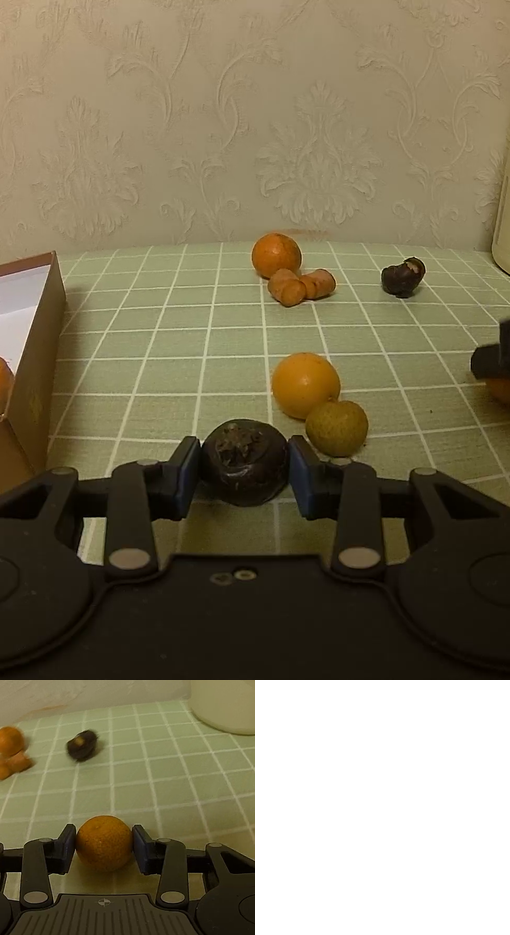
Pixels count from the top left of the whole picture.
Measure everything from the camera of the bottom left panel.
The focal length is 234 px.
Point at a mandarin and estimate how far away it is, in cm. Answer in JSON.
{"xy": [103, 842], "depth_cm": 12.2}
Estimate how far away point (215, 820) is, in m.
0.18
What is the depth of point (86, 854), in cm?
12.4
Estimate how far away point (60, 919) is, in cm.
4.9
